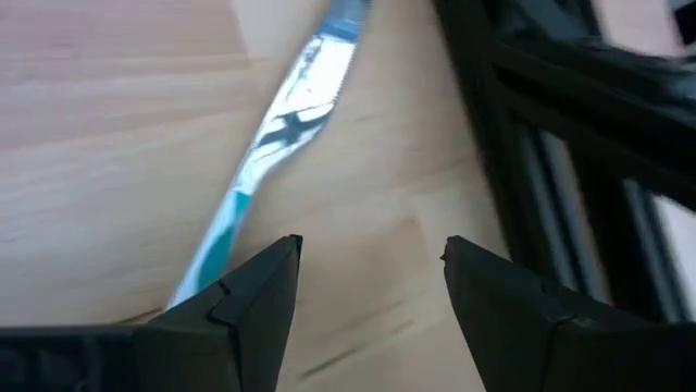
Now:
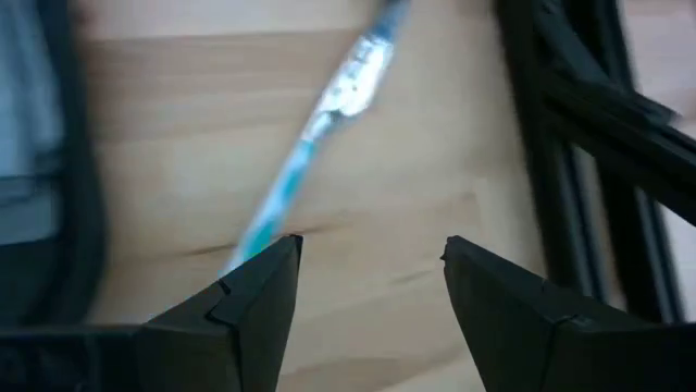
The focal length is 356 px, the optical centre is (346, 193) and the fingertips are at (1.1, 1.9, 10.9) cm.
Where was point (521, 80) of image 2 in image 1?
[465, 54]
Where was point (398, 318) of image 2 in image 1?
out of view
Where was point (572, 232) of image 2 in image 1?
[553, 248]
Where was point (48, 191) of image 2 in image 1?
out of view
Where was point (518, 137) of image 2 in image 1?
[468, 128]
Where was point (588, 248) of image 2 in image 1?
[575, 266]
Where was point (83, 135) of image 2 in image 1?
out of view
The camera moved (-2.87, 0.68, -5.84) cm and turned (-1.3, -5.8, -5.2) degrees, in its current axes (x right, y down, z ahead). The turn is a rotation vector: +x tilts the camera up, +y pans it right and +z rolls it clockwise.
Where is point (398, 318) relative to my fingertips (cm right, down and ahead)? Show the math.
Match in image 1: out of view, so can't triangulate
Depth ~ 17.4 cm
Right of the camera = (x - centre x) * depth / focal length = (398 - 346) * 17.4 / 356 = 2.5 cm
Down from the camera = (y - centre y) * depth / focal length = (318 - 193) * 17.4 / 356 = 6.1 cm
Offset = (right, down, depth) - fingertips = (2.5, 6.1, 17.4) - (1.1, 1.9, 10.9) = (1.4, 4.2, 6.5) cm
Between the fingers? no
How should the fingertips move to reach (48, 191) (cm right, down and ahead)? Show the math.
Match in image 1: out of view, so can't triangulate
Depth ~ 12.1 cm
Right of the camera ~ -10.3 cm
Down from the camera ~ -0.1 cm
Offset = (right, down, depth) - fingertips = (-10.3, -0.1, 12.1) - (1.1, 1.9, 10.9) = (-11.4, -2.0, 1.2) cm
Between the fingers? no
